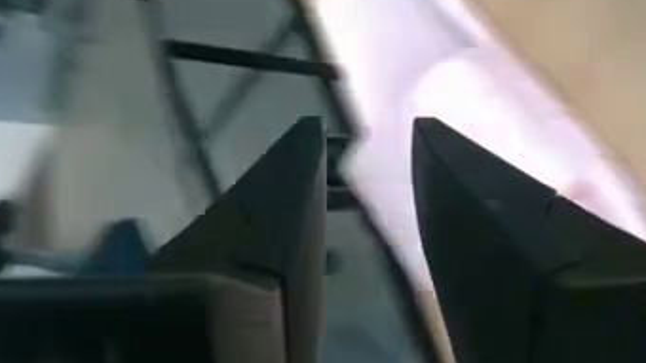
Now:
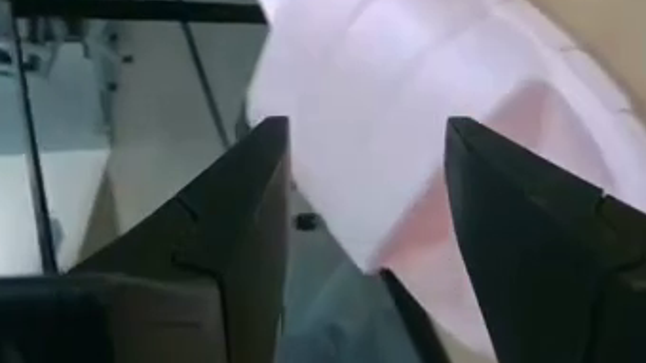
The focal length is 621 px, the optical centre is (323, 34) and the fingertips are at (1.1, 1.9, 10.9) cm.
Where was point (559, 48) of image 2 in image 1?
[599, 154]
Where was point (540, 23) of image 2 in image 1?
[586, 133]
